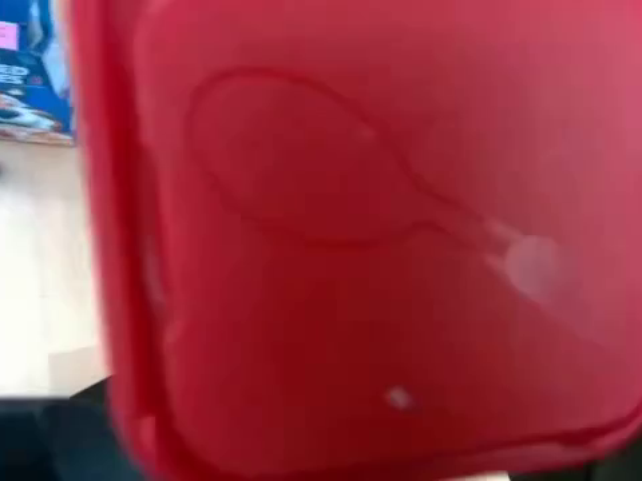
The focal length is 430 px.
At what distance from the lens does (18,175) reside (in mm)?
323

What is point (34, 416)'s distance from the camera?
35mm

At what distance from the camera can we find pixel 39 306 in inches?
12.22

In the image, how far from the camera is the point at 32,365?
0.302 m

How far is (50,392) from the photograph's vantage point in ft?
0.989

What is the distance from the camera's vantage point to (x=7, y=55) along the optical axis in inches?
9.08

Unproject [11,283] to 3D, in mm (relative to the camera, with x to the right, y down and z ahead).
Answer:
(-219, 31, 308)

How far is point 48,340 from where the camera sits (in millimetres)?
308

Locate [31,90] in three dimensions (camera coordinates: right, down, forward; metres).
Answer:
(-0.176, -0.091, 0.263)

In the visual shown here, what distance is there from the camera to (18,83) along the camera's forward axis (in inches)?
10.12

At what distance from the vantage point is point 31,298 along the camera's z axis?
31.0 centimetres
